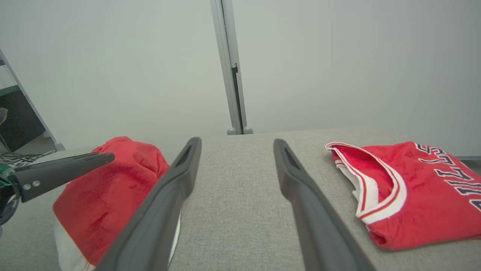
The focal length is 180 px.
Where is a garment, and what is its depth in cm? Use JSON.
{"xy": [112, 180], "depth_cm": 21.8}
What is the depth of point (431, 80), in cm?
58.9
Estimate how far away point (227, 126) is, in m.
0.781
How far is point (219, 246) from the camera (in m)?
0.219
